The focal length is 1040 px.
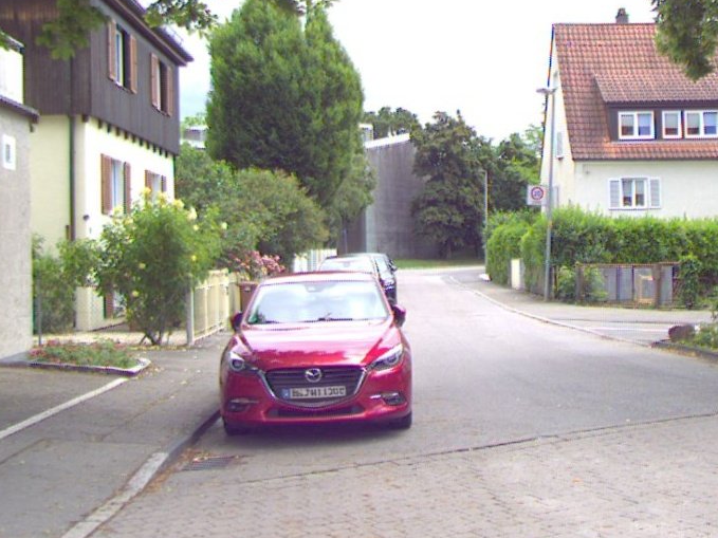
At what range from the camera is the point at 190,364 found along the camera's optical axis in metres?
14.7

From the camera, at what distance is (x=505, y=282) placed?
3736 centimetres

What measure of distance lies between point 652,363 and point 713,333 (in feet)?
11.7

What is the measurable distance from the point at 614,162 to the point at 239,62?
15.7m

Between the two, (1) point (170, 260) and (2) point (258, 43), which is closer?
(1) point (170, 260)

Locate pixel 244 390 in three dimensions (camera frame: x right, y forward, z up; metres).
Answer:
(-1.00, 9.26, -1.03)

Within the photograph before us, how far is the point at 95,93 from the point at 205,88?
19577 millimetres

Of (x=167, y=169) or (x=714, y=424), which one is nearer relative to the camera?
(x=714, y=424)

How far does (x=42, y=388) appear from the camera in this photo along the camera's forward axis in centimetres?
1138

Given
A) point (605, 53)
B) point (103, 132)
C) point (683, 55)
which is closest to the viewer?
point (683, 55)

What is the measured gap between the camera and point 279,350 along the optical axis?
9.11m

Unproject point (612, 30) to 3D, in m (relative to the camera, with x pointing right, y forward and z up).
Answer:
(11.44, 46.25, 10.32)

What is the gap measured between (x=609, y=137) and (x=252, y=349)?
117 ft

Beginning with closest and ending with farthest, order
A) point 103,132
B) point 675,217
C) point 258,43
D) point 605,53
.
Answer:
point 103,132
point 675,217
point 258,43
point 605,53

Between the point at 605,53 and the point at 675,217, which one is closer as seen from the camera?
the point at 675,217

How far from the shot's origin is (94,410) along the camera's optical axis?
1026cm

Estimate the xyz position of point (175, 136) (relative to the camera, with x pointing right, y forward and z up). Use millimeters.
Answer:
(-5825, 33224, 4066)

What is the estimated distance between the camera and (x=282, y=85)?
3918 centimetres

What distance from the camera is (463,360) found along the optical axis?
47.5 ft

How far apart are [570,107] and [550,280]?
14.9 meters

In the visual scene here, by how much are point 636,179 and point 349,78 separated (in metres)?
12.4

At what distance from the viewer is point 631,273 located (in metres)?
31.6

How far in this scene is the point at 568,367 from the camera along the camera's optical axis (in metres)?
13.4
